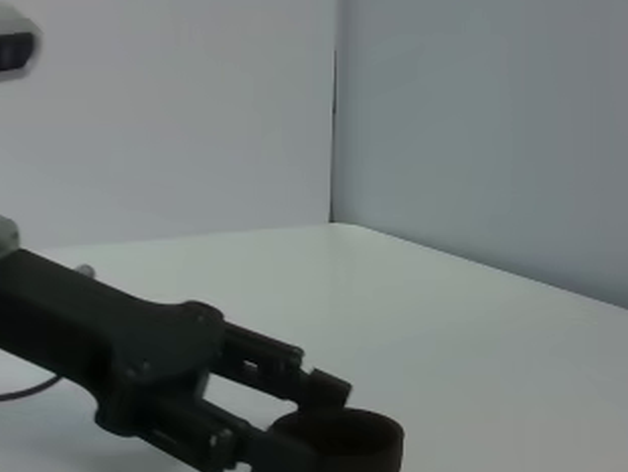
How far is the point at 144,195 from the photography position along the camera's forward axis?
0.920 meters

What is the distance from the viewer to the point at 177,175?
932 millimetres

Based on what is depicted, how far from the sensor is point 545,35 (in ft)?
2.657

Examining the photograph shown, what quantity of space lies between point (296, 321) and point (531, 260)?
0.204 m

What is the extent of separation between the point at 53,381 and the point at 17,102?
0.319m

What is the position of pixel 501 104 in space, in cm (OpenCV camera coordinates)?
(12.8, -9.0, 85.0)

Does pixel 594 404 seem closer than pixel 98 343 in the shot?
No

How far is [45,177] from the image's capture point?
875 millimetres

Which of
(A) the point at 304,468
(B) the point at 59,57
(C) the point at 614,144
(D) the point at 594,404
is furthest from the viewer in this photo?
(B) the point at 59,57

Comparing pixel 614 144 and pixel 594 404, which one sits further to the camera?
pixel 614 144

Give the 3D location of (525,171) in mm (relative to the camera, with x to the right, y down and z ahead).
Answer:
(143, -44, 839)

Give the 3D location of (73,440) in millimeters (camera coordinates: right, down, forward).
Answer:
(-103, 88, 520)

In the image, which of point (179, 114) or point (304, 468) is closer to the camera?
point (304, 468)

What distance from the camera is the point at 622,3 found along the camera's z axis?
2.480 ft

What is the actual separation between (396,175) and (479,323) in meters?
0.255

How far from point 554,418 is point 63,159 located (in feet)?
1.474

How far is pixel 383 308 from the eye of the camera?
0.747 m

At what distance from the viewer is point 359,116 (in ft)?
3.233

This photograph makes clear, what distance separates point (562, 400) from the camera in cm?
58.9

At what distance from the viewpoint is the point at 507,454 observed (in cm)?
51.9

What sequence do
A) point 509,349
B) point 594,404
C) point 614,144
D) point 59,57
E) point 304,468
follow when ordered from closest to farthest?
point 304,468, point 594,404, point 509,349, point 614,144, point 59,57

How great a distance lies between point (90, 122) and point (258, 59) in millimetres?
146

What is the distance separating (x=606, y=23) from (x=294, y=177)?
307 millimetres
